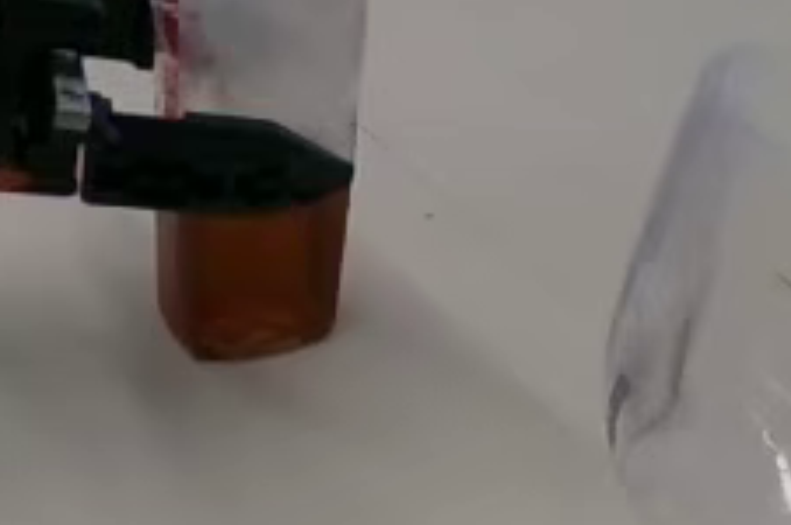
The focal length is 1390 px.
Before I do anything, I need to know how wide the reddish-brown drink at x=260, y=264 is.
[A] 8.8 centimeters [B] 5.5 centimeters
B
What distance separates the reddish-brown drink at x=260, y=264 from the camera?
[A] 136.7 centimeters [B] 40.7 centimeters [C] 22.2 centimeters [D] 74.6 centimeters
B
